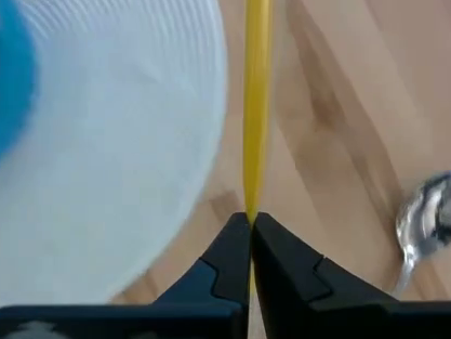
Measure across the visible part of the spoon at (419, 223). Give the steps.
True span ~ 3.7 cm
Edge pixels: (402, 206), (443, 246)
Span in the image = sqrt((443 - 402)**2 + (246 - 206)**2) = 57 px
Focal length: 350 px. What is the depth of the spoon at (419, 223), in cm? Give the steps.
Depth = focal length * true span / span in the image = 350 * 3.7 / 57 = 22.7 cm
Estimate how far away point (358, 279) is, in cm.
6.7
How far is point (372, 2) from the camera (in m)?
0.241
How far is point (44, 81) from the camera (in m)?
0.255
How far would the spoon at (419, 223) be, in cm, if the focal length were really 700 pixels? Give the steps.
Depth = focal length * true span / span in the image = 700 * 3.7 / 57 = 45.4 cm
